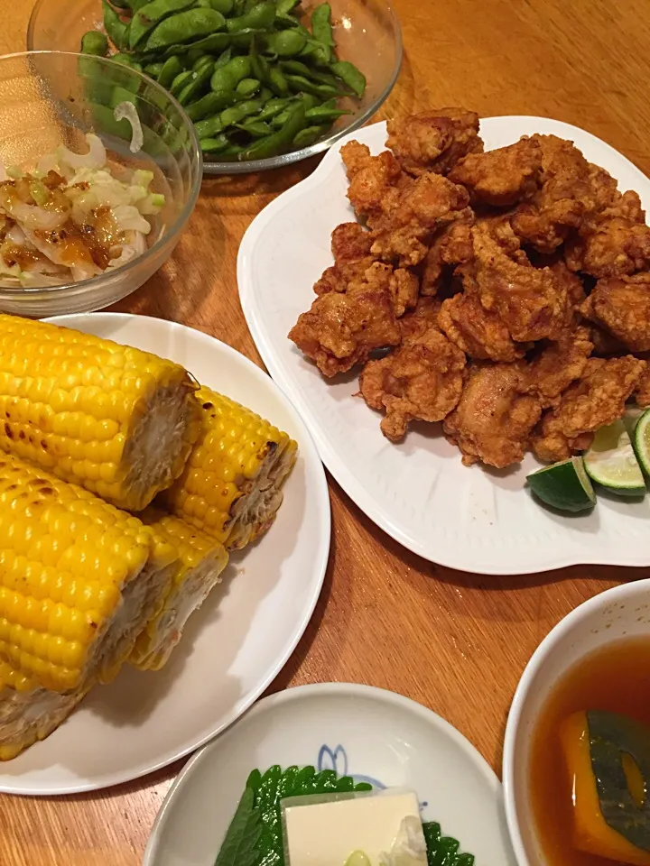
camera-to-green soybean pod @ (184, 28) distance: 51.1 centimeters
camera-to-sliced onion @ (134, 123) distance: 49.1 centimeters
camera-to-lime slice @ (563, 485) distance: 42.7 centimeters
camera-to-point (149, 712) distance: 38.2 centimeters
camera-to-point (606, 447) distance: 45.2 centimeters
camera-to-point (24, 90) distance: 50.4 centimeters
